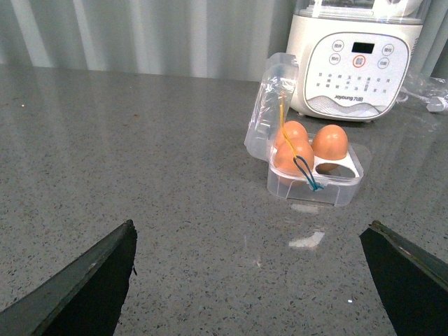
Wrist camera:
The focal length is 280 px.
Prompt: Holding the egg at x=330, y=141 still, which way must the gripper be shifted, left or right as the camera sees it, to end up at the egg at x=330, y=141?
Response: right

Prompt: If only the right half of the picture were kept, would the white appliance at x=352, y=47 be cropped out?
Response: no

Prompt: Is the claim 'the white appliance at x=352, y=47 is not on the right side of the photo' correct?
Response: no

